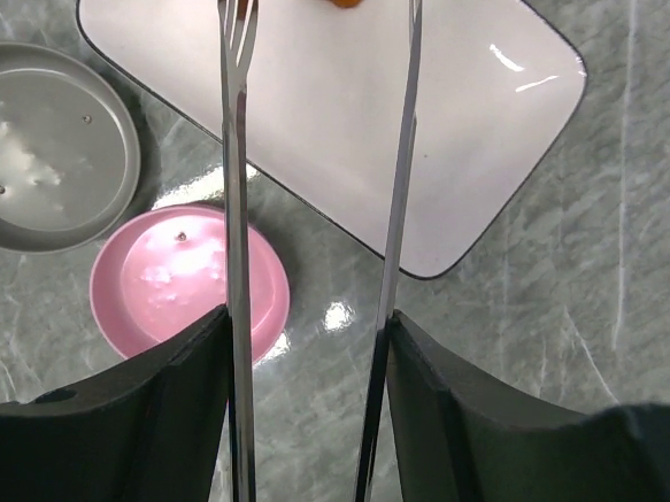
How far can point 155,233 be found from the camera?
0.853ft

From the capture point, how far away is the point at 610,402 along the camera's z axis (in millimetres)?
315

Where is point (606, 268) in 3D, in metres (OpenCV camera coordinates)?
(0.180, 0.011, 0.299)

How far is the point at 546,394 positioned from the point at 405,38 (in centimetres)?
25.2

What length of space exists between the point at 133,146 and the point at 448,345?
0.770 ft

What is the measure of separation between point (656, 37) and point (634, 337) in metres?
0.19

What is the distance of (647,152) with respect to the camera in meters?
0.29

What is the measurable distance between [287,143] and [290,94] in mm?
28

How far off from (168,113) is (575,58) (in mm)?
234

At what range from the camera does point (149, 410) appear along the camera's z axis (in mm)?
77

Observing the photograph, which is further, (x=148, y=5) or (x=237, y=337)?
(x=148, y=5)

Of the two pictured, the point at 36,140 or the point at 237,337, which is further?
the point at 36,140

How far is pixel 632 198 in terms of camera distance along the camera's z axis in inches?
11.49

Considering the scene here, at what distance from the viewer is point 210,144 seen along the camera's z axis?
27.5 centimetres

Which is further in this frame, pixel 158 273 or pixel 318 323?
pixel 318 323

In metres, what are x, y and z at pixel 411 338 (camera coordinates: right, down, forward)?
(0.019, 0.022, 0.112)

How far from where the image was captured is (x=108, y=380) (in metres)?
0.08

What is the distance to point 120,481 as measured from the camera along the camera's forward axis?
0.07m

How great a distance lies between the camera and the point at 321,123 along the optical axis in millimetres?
264

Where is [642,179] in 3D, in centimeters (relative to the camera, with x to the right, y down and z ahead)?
(19.8, -4.6, 29.0)

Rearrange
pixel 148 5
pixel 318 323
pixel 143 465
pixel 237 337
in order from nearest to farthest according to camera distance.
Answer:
pixel 143 465
pixel 237 337
pixel 148 5
pixel 318 323

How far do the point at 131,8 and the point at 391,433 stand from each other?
305 millimetres

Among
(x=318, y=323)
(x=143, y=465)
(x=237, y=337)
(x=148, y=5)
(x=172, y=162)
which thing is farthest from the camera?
(x=318, y=323)
